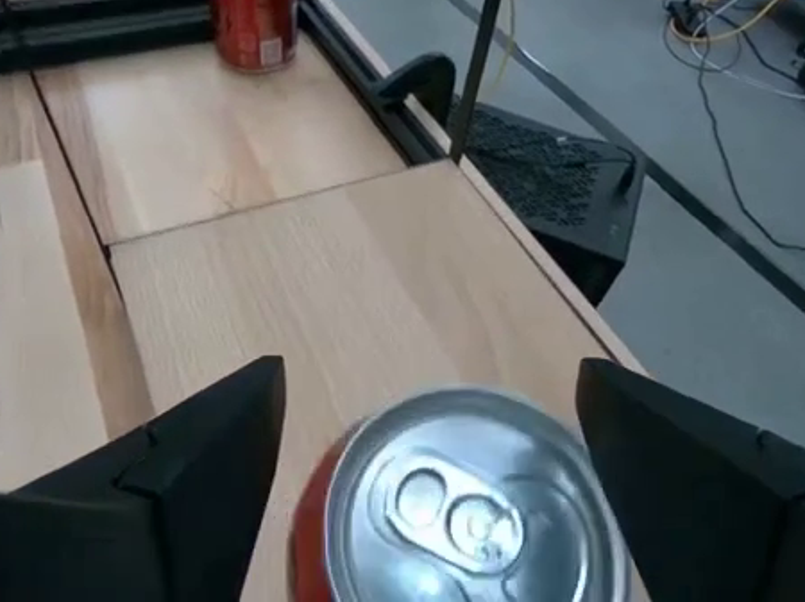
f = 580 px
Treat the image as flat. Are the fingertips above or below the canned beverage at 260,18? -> The fingertips appear below the canned beverage at 260,18 in the image.
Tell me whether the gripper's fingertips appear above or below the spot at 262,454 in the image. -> In the image, the gripper's fingertips are above the spot at 262,454.
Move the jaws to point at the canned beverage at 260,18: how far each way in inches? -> That's 3.9 inches left and 3.5 inches up.
